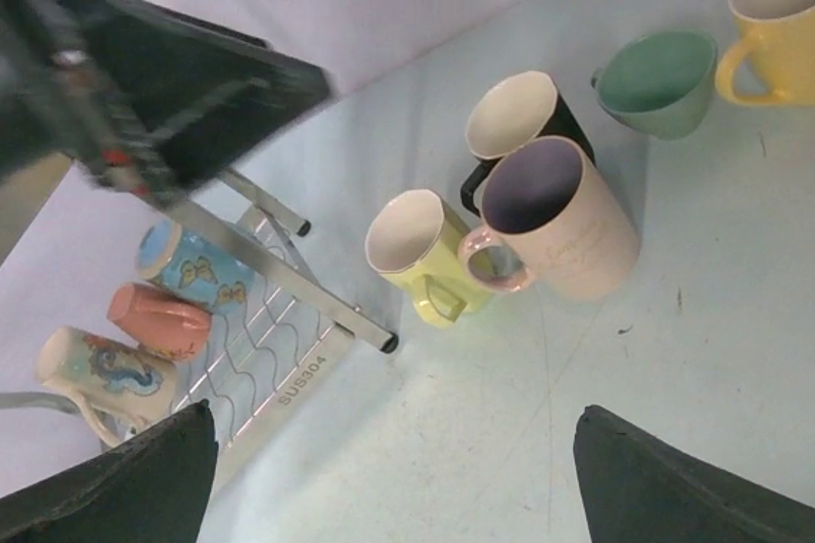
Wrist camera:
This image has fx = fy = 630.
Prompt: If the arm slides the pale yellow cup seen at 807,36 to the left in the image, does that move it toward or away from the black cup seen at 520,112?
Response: Toward

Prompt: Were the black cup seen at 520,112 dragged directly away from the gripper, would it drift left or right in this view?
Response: Right

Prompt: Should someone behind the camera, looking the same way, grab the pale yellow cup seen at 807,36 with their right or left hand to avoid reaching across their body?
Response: Right

